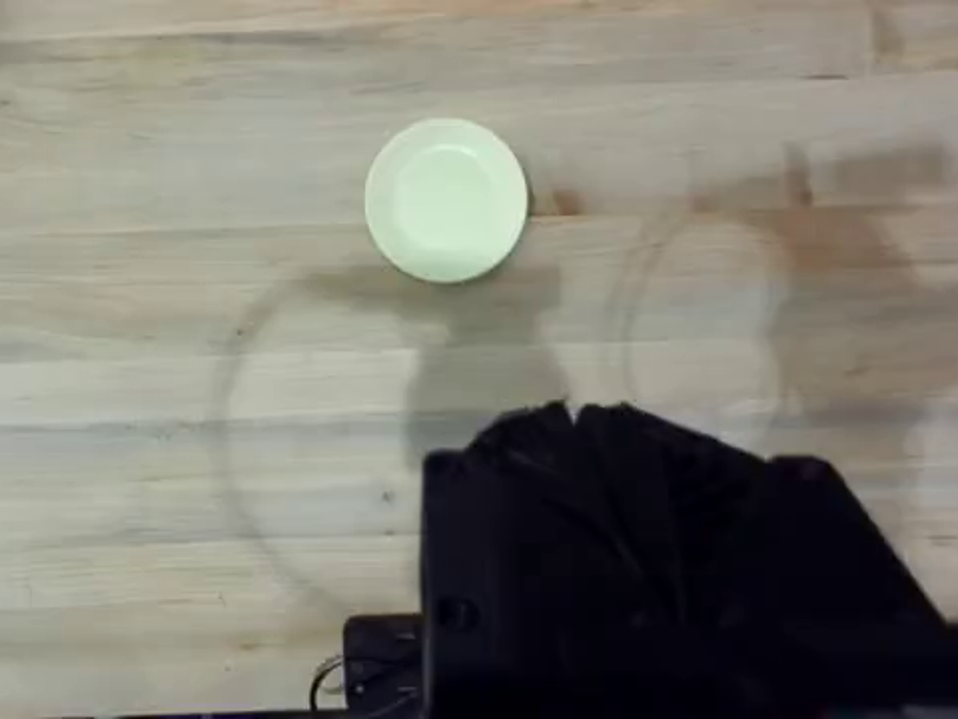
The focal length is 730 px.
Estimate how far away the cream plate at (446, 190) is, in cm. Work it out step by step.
Physical size ~ 11.4 cm
Edge pixels: (447, 120), (447, 282)
Size in the image = 282 - 120 = 162 px
Depth = focal length * physical size / size in the image = 730 * 11.4 / 162 = 51.4 cm
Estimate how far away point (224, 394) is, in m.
0.534
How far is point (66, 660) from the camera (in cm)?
54.7
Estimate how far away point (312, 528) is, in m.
0.539
